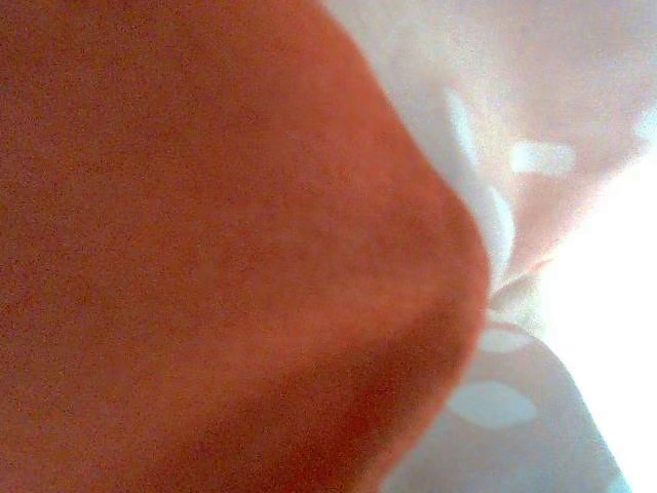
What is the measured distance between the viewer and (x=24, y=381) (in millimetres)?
82

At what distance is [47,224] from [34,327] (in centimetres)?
2.1

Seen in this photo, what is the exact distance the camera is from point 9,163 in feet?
0.27

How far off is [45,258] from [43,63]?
3.9 centimetres

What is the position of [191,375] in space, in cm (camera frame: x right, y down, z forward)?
(-3.0, 2.9, 8.9)

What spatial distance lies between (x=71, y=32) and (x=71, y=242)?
4.3cm

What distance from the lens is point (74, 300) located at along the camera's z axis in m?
0.09

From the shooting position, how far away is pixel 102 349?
86mm

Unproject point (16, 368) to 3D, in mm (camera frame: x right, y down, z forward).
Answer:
(-62, 25, 81)

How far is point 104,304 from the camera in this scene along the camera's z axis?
3.46 inches

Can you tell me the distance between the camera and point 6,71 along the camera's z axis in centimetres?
8.2

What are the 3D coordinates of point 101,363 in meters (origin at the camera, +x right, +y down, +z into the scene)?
(-0.048, 0.025, 0.086)

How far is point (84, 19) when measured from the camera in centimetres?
8.6

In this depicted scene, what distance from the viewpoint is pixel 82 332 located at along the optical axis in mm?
86

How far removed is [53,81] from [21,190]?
0.02 metres

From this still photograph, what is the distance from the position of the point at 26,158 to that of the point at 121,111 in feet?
0.07

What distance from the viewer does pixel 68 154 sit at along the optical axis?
0.09 metres
